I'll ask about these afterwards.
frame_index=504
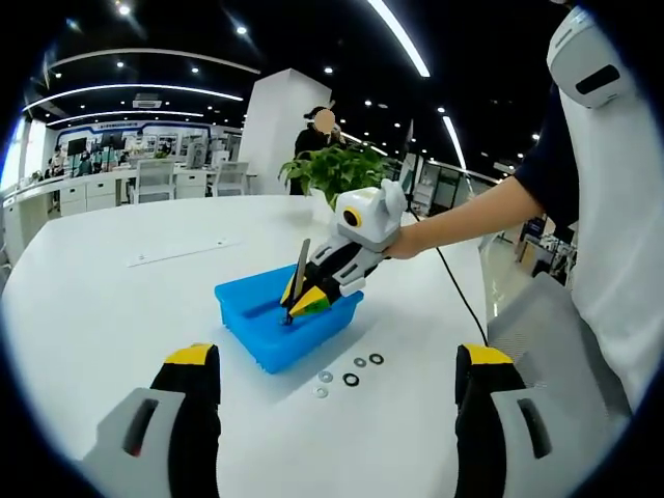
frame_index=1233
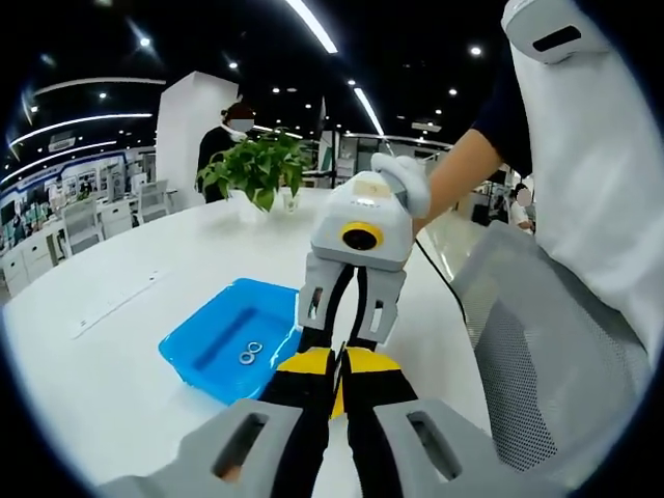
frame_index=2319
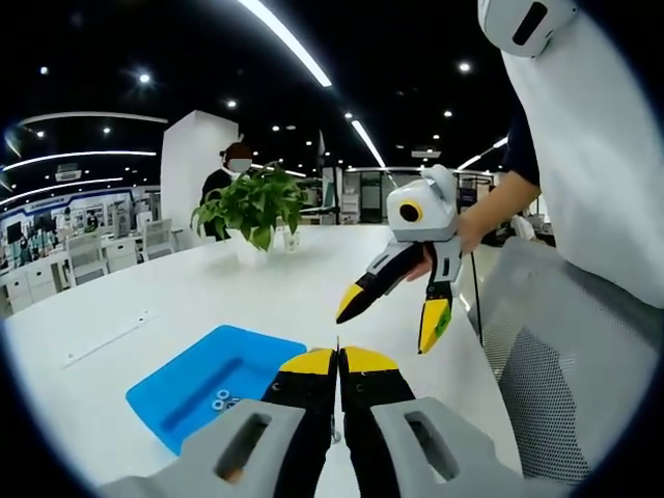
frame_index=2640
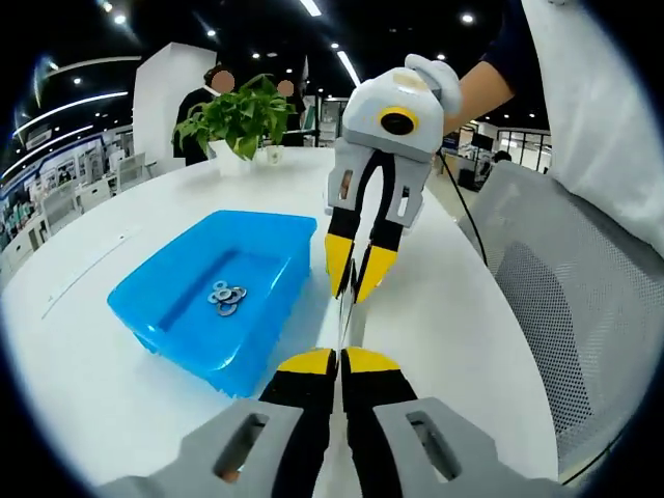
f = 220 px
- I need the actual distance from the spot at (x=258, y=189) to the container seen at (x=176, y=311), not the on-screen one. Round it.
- 0.4 meters.
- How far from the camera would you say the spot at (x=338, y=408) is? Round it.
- 0.1 meters.
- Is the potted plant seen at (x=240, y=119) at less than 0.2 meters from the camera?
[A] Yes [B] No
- [B] No
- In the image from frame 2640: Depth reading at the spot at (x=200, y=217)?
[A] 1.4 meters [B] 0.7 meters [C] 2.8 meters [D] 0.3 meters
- [D] 0.3 meters
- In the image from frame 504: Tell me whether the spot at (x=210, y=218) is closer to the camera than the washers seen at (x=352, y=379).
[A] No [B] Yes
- [A] No
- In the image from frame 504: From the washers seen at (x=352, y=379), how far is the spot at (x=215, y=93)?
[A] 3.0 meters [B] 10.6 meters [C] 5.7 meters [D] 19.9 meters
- [C] 5.7 meters
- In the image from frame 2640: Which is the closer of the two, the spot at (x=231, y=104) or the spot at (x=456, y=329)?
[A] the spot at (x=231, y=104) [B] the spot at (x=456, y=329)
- [B] the spot at (x=456, y=329)
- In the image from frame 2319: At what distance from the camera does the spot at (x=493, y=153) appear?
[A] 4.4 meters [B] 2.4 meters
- [A] 4.4 meters
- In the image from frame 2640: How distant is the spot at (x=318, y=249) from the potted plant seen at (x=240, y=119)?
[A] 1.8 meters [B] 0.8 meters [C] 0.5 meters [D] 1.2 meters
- [C] 0.5 meters
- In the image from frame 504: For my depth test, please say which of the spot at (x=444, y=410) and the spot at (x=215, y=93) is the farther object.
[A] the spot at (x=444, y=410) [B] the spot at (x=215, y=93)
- [B] the spot at (x=215, y=93)
